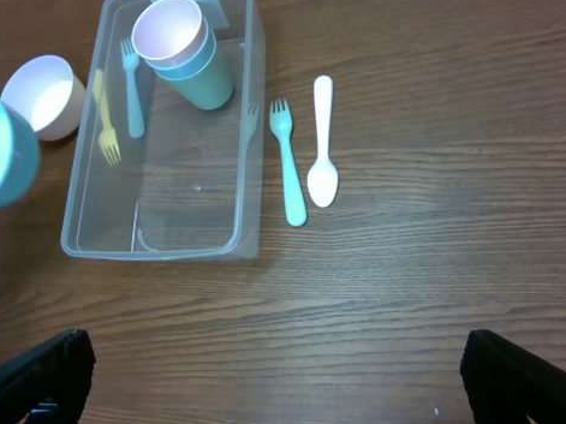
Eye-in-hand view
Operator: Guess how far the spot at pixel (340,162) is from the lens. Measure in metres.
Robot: roughly 0.43 metres
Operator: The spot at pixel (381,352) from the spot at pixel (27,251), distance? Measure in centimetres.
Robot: roughly 45 centimetres
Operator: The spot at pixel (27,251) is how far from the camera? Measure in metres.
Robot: roughly 0.50 metres
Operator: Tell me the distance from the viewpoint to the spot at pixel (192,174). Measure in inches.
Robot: roughly 19 inches
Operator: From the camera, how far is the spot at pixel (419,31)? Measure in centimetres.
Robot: roughly 45 centimetres
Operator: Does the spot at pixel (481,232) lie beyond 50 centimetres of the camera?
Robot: no
